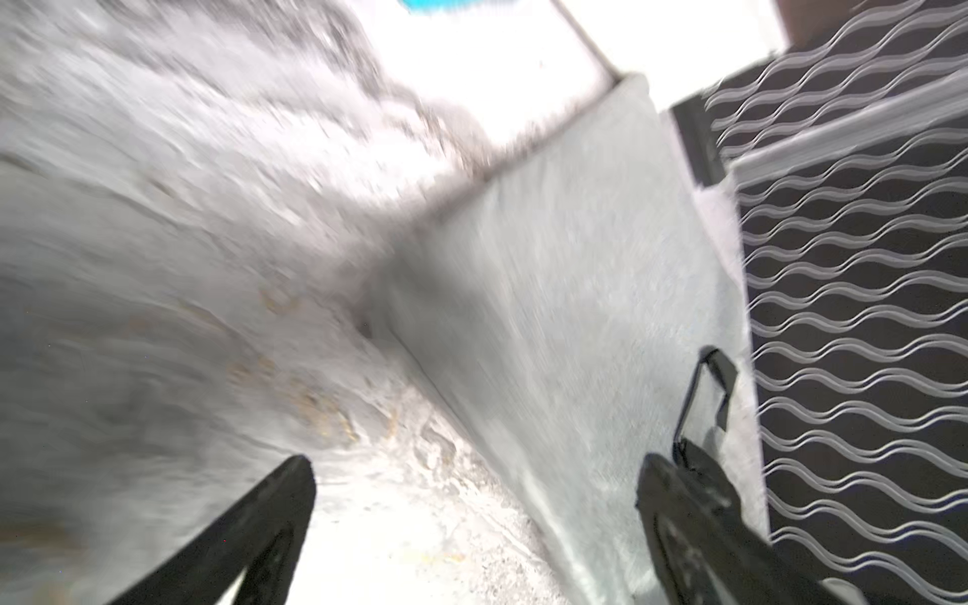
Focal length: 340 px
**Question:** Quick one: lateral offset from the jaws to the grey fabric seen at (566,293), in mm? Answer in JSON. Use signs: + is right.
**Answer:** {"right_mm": 55}

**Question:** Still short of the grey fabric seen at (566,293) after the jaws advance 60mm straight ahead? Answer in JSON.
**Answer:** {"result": true}

